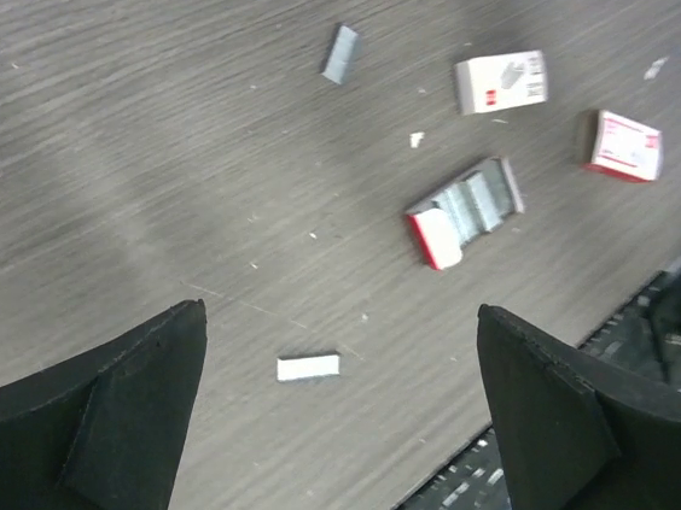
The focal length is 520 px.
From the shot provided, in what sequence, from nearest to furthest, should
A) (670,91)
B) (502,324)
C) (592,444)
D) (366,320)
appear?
(592,444) → (502,324) → (366,320) → (670,91)

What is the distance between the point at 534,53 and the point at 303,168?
0.161m

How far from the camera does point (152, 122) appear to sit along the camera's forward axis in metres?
0.228

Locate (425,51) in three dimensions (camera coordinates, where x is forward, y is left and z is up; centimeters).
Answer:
(29.1, -4.8, 11.5)

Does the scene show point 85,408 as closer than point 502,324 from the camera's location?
Yes

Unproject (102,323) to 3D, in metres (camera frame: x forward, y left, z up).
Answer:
(0.227, 0.103, -0.030)

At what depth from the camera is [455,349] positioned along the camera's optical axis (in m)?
0.324

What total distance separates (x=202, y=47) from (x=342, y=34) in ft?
0.239

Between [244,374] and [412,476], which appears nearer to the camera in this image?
[244,374]

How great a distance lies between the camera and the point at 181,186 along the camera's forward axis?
23.7cm

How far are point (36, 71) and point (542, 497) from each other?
8.90 inches

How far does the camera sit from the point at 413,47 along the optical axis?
287 millimetres

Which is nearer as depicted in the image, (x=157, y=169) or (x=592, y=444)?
(x=592, y=444)

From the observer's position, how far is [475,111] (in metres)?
0.295

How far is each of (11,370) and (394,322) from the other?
0.186 m

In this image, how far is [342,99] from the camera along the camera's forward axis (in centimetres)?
27.0

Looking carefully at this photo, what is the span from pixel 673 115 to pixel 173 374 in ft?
1.438

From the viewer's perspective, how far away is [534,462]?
103 mm

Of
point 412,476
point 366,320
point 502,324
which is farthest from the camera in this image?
point 412,476

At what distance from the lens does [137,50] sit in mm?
222

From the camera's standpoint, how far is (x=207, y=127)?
9.43 inches

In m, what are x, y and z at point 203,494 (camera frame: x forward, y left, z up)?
(0.257, 0.067, -0.118)

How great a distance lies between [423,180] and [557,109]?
0.120m
